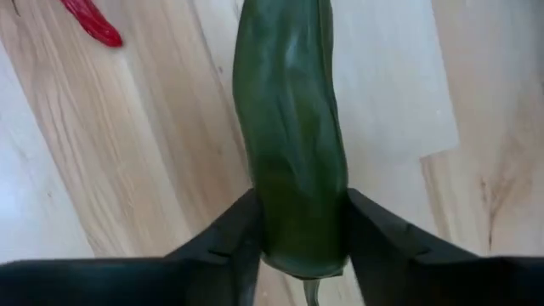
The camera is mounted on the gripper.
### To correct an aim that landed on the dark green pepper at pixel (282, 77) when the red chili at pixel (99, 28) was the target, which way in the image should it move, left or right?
left

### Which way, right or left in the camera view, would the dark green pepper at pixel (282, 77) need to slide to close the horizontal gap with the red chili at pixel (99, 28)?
left

